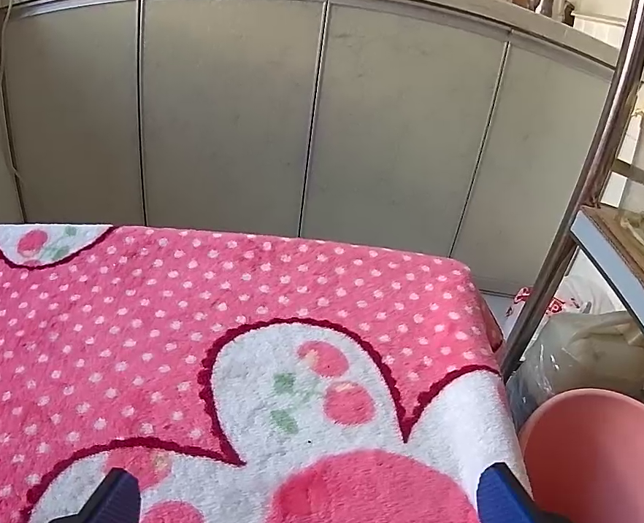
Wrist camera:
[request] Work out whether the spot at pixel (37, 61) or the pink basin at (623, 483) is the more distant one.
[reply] the spot at pixel (37, 61)
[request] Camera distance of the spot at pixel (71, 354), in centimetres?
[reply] around 24.9 cm
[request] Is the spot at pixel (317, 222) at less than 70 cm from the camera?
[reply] nope
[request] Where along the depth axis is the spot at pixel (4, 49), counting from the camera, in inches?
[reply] around 31.6 in
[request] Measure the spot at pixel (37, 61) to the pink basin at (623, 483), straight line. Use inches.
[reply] around 50.7 in
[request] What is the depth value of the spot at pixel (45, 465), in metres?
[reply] around 0.183 m
